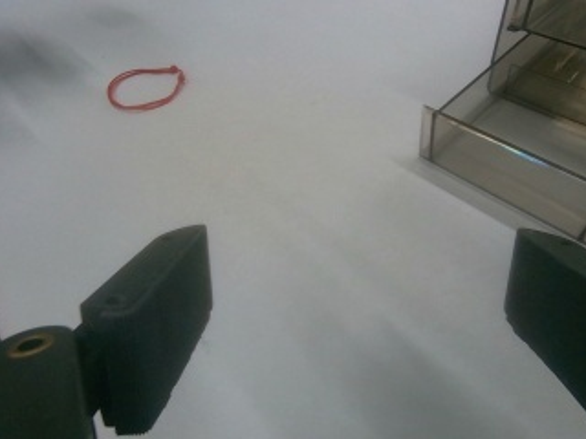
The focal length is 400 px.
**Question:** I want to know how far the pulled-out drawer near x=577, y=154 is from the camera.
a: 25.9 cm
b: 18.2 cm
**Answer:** b

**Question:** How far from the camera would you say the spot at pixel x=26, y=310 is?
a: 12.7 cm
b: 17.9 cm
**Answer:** b

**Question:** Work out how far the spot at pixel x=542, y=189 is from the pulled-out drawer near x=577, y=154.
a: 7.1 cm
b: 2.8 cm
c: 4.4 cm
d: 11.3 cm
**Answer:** c

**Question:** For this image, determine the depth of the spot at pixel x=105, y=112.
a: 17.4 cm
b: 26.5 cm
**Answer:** b

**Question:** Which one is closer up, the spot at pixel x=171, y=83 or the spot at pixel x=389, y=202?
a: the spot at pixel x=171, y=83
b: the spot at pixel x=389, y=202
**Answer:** b

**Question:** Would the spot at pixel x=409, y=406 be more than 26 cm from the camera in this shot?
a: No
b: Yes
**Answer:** a

